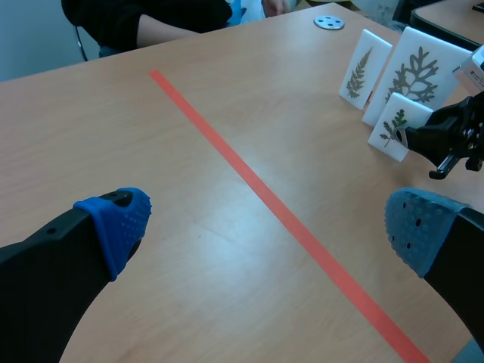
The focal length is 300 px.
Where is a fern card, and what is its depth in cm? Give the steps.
Pixel: (362, 69)
Opposite edges: (350, 103), (378, 36)
Size in the image = sqrt((378 - 350)^2 + (103 - 36)^2) = 73 px
Actual size ≈ 11.1 cm
Depth = focal length * actual size / size in the image = 300 * 11.1 / 73 = 45.6 cm
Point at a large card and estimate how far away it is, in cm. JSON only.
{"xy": [415, 72], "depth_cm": 39.9}
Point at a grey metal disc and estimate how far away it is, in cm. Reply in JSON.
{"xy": [329, 21], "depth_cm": 74.1}
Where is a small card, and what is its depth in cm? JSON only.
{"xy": [392, 125], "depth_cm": 41.3}
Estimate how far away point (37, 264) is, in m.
0.07
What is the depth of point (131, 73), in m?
0.54
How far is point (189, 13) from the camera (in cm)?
80.6
